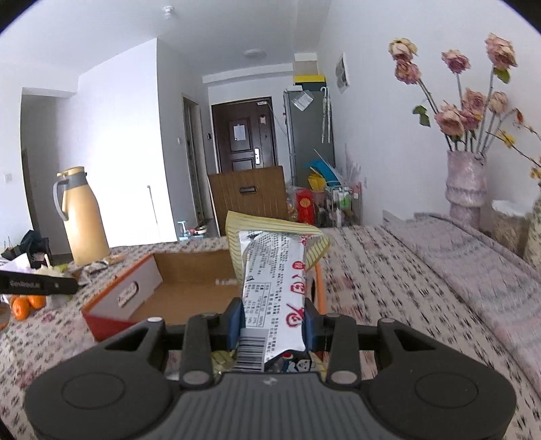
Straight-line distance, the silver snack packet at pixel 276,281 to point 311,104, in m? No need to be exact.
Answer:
3.1
